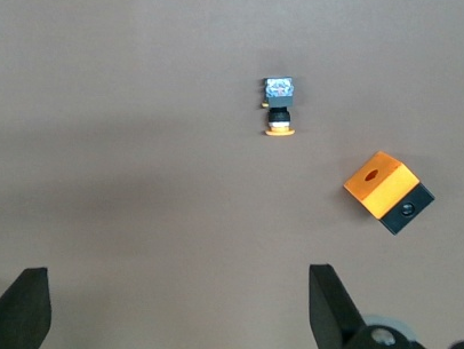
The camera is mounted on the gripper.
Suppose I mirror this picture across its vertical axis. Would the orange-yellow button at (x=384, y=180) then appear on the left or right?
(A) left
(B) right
(A) left
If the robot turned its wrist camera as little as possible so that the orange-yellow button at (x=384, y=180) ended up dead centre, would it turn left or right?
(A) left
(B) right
(B) right
